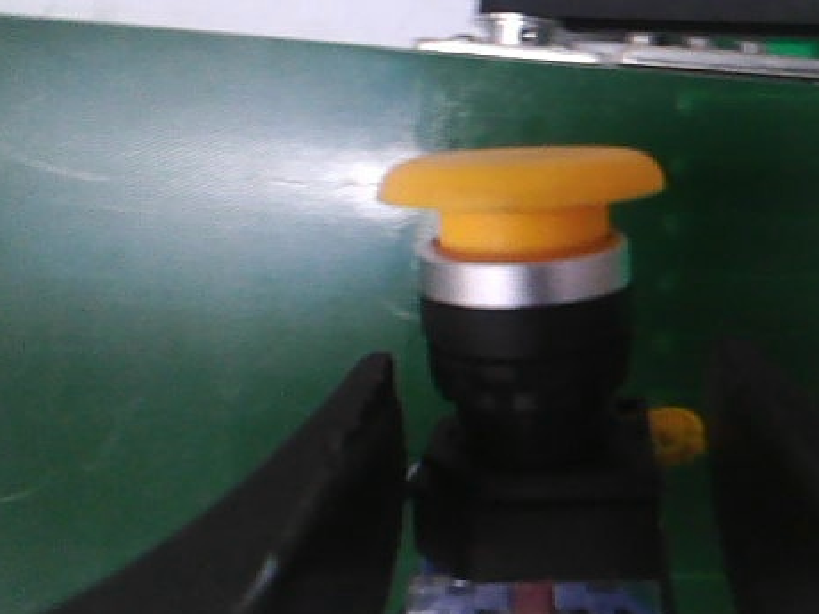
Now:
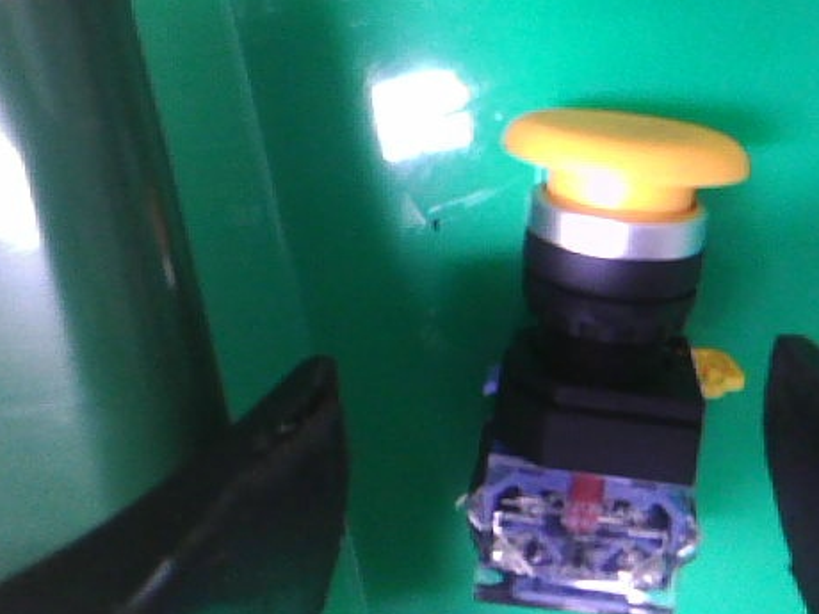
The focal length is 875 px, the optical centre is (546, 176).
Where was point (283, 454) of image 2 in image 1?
on the gripper
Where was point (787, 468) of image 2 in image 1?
on the gripper
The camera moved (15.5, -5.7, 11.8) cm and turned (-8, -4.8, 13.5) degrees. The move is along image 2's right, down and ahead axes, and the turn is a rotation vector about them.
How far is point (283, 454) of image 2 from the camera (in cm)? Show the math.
In image 1: it moves with the camera, so can't triangulate
Estimated depth ≈ 9.1 cm
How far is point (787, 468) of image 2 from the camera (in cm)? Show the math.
In image 1: it moves with the camera, so can't triangulate
Estimated depth ≈ 10.7 cm
